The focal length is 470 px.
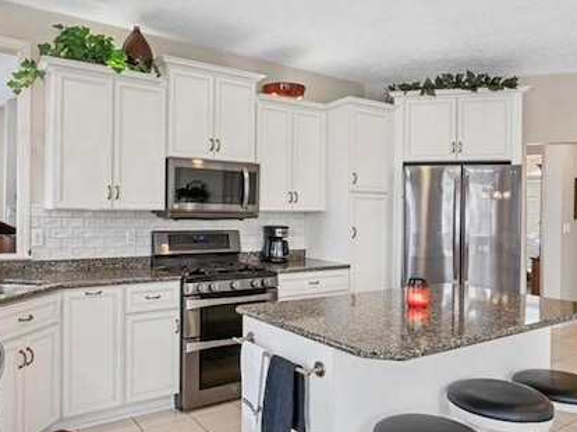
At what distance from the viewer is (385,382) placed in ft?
5.96

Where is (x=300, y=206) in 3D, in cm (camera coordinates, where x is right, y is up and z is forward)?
(10, 8, 423)

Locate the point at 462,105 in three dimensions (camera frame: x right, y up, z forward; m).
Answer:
(1.57, 1.01, 4.44)

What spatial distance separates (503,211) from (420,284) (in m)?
2.46

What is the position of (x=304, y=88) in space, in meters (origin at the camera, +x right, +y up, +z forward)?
(0.14, 1.15, 4.30)

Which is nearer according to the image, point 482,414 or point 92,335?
point 482,414

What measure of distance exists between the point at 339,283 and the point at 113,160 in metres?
2.09

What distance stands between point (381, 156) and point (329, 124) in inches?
22.0

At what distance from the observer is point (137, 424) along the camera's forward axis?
3008 mm

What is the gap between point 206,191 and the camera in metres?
3.63

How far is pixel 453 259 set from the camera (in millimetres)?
4322

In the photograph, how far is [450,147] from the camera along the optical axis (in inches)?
175

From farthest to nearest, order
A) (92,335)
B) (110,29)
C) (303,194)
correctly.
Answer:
1. (303,194)
2. (110,29)
3. (92,335)

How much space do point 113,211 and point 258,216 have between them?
127 centimetres

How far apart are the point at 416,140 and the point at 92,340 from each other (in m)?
3.24

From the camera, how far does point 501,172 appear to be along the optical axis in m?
4.29

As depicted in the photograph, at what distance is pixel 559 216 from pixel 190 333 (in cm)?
519

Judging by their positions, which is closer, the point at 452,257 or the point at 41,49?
the point at 41,49

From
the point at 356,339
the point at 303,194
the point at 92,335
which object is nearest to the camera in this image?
the point at 356,339

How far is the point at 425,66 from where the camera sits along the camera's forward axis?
4557 mm

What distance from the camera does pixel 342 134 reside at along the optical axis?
4272 millimetres

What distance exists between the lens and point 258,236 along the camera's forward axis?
4.29 metres
